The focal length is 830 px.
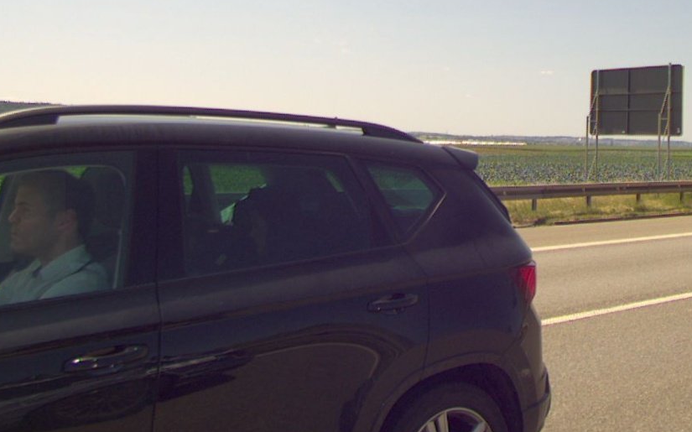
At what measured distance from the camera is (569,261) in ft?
36.1

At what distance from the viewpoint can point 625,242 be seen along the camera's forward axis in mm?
13525

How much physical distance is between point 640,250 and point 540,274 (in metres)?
3.15

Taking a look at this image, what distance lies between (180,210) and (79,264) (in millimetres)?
1474

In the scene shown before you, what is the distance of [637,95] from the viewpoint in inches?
961

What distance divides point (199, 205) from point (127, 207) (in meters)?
0.70

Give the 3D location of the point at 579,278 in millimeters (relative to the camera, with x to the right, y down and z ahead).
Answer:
(2764, 714, 9675)

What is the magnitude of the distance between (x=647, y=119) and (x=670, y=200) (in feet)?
11.4

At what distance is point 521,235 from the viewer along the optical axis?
14.7m

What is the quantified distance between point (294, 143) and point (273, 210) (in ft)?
1.18

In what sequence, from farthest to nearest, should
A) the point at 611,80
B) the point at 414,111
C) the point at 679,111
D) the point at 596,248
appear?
the point at 611,80 > the point at 679,111 > the point at 596,248 > the point at 414,111

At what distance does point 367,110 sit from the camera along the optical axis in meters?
3.23

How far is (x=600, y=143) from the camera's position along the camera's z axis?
1004 inches

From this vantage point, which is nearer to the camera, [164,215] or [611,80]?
[164,215]

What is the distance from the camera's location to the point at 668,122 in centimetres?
2346

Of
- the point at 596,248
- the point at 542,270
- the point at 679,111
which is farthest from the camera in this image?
the point at 679,111

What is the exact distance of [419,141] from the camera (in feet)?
10.1

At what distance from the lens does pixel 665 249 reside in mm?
12419

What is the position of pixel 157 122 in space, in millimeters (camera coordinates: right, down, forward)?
(-810, -398, 3701)

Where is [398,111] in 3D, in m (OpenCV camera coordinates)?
(0.21, -0.39, 3.19)

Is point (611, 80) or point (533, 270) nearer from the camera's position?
point (533, 270)

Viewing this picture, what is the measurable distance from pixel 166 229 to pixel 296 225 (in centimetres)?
68

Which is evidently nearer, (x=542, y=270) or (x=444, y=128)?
(x=444, y=128)
